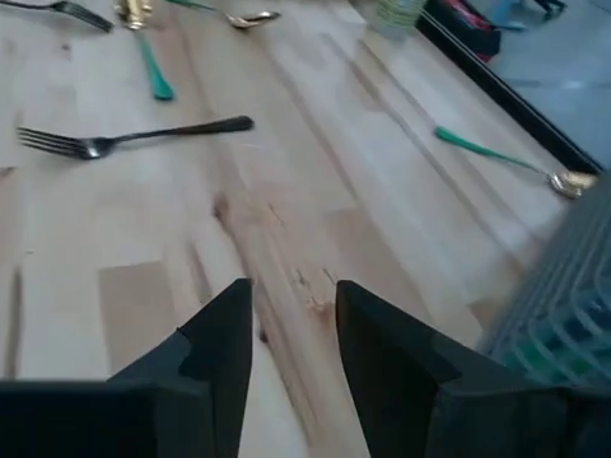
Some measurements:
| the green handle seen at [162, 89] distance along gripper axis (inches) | 13 |
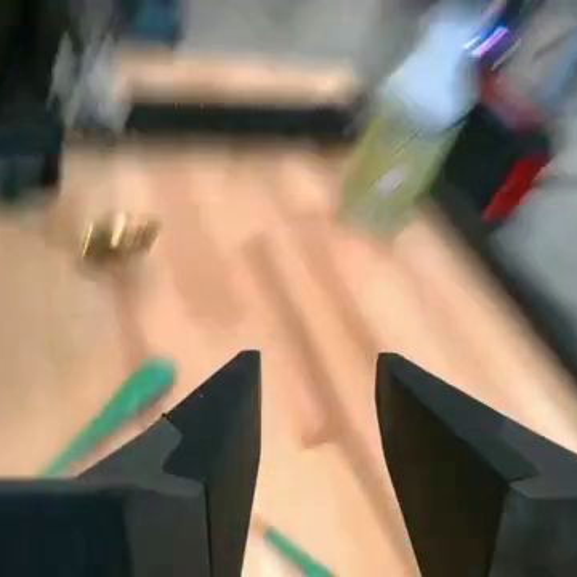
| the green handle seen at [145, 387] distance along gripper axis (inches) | 7 |
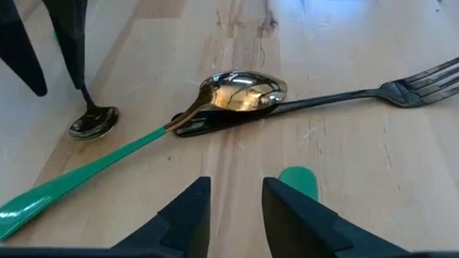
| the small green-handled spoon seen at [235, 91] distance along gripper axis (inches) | 4 |
